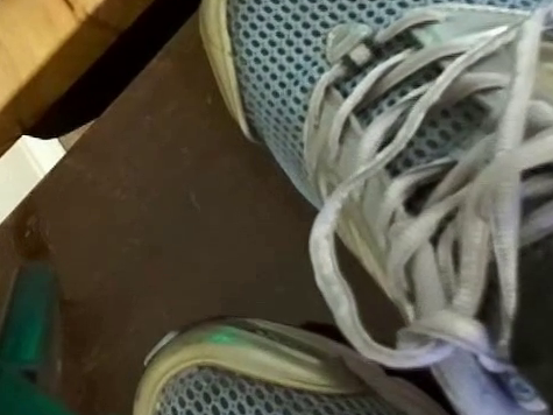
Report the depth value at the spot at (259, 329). 27.5 centimeters.
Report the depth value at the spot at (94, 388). 36.0 centimeters.
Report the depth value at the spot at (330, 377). 26.4 centimeters.
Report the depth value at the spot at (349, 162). 23.1 centimeters.
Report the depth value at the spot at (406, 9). 24.3 centimeters.
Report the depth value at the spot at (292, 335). 27.9 centimeters.
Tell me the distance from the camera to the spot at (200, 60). 35.6 centimeters.
